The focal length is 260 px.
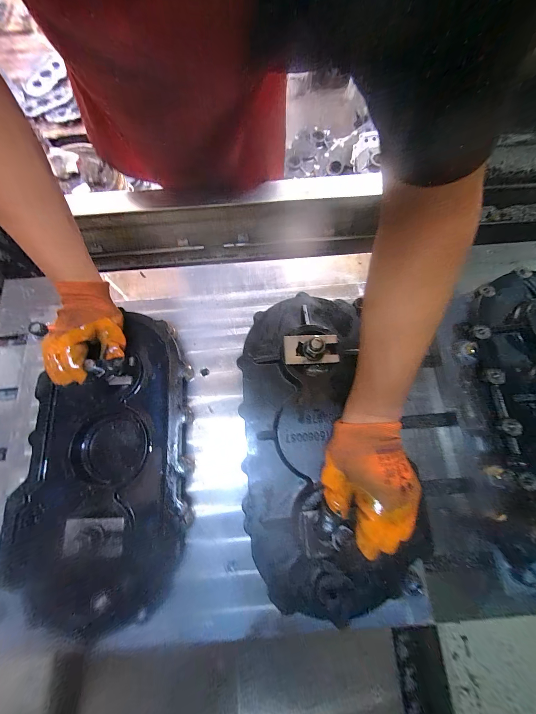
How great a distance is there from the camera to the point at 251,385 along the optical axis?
1.211 ft

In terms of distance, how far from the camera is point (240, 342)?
433 millimetres

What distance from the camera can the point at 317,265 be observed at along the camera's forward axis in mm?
505

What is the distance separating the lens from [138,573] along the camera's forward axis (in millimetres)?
317

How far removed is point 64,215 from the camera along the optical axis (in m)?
0.318

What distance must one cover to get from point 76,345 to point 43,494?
20.4 cm

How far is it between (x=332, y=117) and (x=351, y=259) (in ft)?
7.817

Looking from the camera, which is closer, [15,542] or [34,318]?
[15,542]

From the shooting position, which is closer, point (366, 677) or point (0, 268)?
point (366, 677)

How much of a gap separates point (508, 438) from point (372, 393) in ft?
0.828

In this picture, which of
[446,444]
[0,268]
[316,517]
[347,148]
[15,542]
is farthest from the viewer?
[347,148]

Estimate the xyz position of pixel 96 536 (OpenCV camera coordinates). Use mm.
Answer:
(-212, 223, 320)

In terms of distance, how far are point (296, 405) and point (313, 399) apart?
0.077 ft

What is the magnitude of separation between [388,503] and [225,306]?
0.365 meters

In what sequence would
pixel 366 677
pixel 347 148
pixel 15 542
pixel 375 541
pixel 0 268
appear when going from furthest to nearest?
pixel 347 148 → pixel 0 268 → pixel 366 677 → pixel 15 542 → pixel 375 541

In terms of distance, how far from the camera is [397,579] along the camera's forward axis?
1.071 feet

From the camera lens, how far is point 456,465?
15.85 inches

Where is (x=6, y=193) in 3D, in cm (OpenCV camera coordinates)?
(-27.3, -17.1, 26.9)

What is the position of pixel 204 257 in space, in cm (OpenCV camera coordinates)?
(-18.7, -29.4, 76.7)

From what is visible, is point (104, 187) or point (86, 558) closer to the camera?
point (86, 558)

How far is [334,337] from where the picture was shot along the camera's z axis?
1.149 feet

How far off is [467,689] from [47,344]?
1306mm

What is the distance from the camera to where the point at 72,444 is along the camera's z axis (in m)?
0.363
